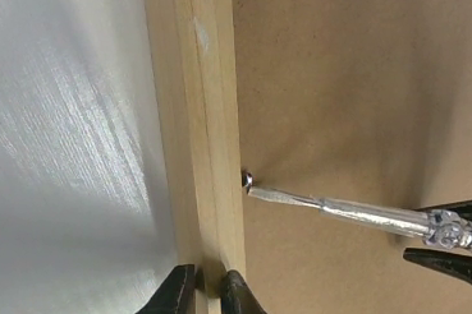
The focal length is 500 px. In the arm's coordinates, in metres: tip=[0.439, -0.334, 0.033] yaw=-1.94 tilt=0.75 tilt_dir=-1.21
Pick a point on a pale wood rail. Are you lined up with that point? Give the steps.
Pale wood rail: at (196, 102)
Spot straight below the gripper: (205, 281)
Offset right in the picture: about -0.005 m
Offset up in the picture: about 0.054 m
Picture right, in the arm's axes = (cos(yaw), sin(yaw)) = (cos(-1.94), sin(-1.94)) = (-0.361, -0.933)
Picture up, in the arm's axes = (-sin(yaw), cos(yaw)) = (0.933, -0.361)
Move = offset right * picture right + offset up * picture up = -0.005 * (-0.361, -0.933) + 0.054 * (0.933, -0.361) = (0.052, -0.015) m
Goal = tip + move = (0.439, -0.334) + (0.052, -0.015) = (0.491, -0.349) m
Length of the move = sqrt(0.052^2 + (-0.015)^2) = 0.054 m
Lined up (within 0.02 m)? 0.054 >= 0.02, so no
